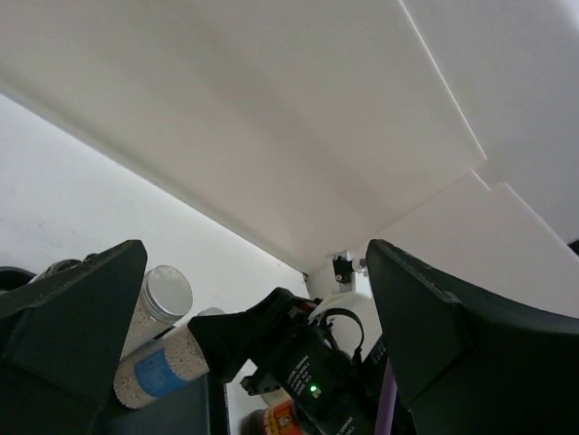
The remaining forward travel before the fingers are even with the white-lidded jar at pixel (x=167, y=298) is eight centimetres.
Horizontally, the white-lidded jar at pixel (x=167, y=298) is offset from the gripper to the left.
